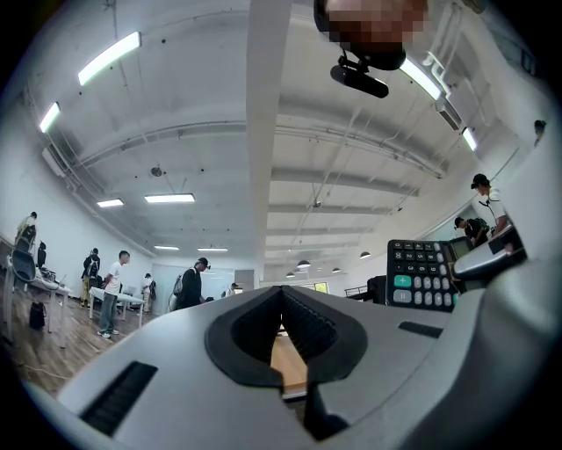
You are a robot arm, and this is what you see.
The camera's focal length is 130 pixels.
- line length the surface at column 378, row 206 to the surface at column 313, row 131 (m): 4.39
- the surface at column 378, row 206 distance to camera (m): 4.55
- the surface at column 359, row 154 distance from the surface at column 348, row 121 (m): 0.94
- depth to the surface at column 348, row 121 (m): 1.86
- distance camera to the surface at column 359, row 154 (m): 2.55
